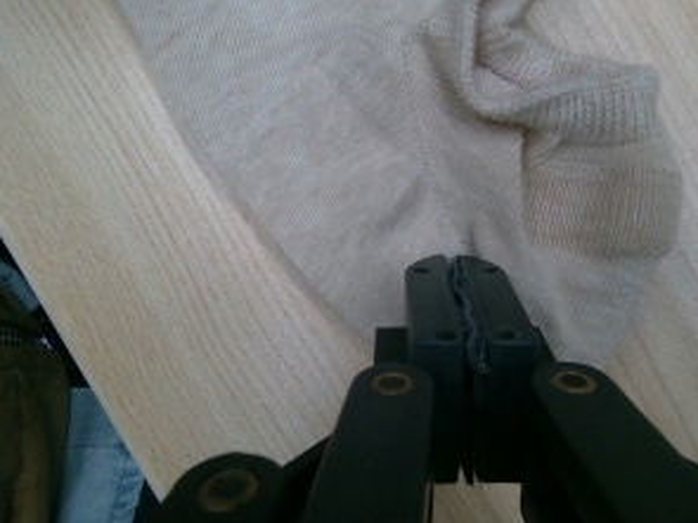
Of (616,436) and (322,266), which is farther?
(322,266)

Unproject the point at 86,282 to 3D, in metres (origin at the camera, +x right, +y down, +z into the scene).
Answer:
(-0.060, 0.005, 0.125)

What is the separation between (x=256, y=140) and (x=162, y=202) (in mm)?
26

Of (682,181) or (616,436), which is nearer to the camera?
(616,436)

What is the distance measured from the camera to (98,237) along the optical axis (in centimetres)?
12.5

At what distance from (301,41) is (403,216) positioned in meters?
0.046

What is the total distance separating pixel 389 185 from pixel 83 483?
0.572 feet

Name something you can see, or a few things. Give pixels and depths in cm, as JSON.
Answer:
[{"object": "sock", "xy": [379, 131], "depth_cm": 11.4}]

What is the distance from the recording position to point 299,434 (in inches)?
4.56

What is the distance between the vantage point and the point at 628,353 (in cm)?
10.4

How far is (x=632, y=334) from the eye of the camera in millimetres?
104

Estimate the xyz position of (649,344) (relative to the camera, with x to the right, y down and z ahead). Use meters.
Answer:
(0.064, 0.018, 0.104)

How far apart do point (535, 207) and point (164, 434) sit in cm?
9.7

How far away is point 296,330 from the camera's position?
0.116 metres

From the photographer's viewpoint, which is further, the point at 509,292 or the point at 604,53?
the point at 604,53

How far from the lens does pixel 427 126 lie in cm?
11.2

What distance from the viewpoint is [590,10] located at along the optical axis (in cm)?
10.7

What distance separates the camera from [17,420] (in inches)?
7.29
